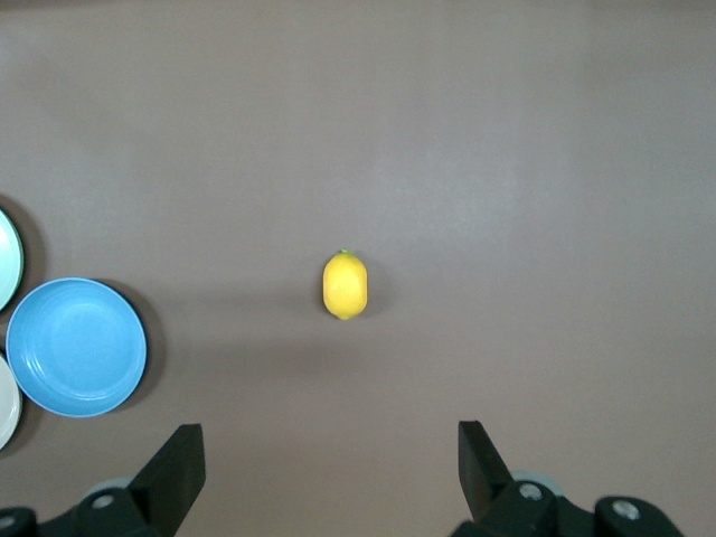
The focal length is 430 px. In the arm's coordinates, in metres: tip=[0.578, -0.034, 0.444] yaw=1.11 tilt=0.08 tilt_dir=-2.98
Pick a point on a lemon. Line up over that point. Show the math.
Lemon: at (344, 273)
Where the gripper would land: (363, 301)
Gap right in the image: about -0.023 m
Gap up in the image: about 0.035 m
Image right, in the arm's axes = (cos(yaw), sin(yaw)) = (cos(1.11), sin(1.11)) = (0.445, 0.896)
Image up, in the arm's axes = (-sin(yaw), cos(yaw)) = (-0.896, 0.445)
Move = gap right * image right + gap up * image up = -0.023 * (0.445, 0.896) + 0.035 * (-0.896, 0.445) = (-0.042, -0.005) m
Target = tip + move = (0.578, -0.034) + (-0.042, -0.005) = (0.536, -0.039) m
Length of the move = sqrt((-0.042)^2 + (-0.005)^2) = 0.042 m
Lined up to begin with (within 0.02 m)? 0.042 >= 0.02, so no
